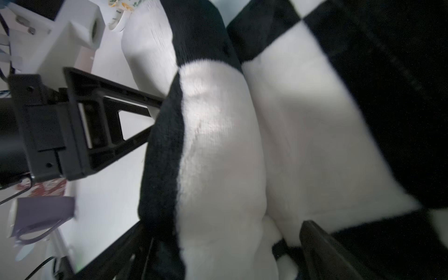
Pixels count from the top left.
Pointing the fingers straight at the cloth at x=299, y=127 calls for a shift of 6.0 centimetres to the right and 3.8 centimetres up.
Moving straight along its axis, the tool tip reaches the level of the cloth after 5.6 centimetres.
